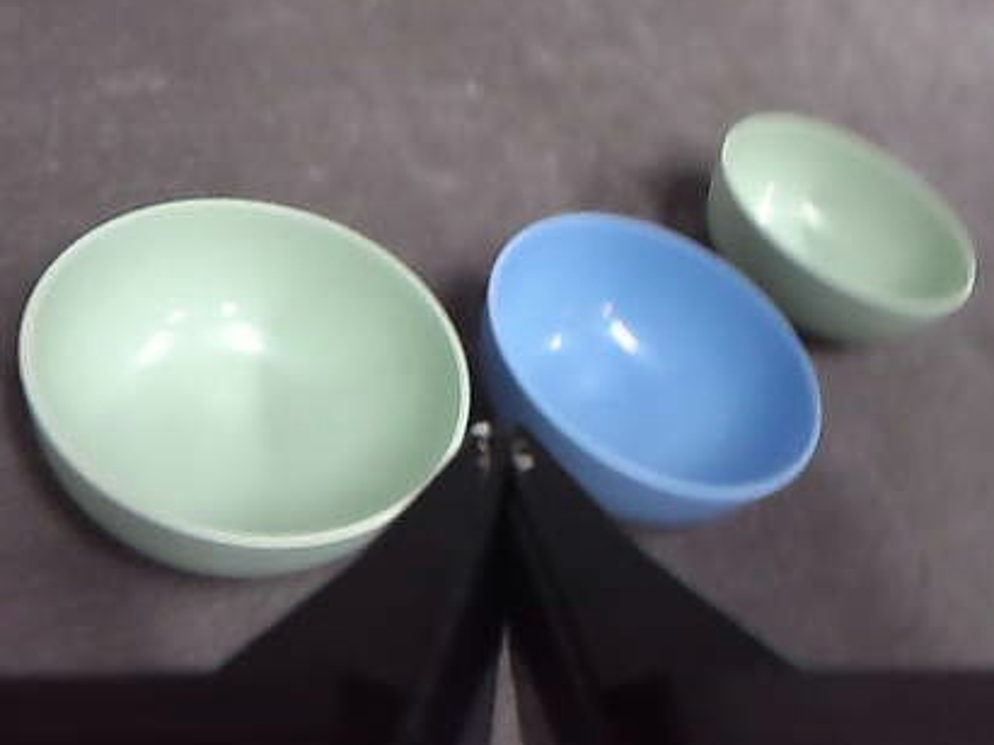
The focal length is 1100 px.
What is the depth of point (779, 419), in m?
0.427
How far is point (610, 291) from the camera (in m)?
0.479
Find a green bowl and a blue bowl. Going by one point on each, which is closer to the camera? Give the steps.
Green bowl: at (245, 383), depth ≈ 39.8 cm
Blue bowl: at (659, 373), depth ≈ 47.3 cm
Compare the depths: 39.8 < 47.3
Closer: green bowl
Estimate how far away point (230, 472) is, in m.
0.373
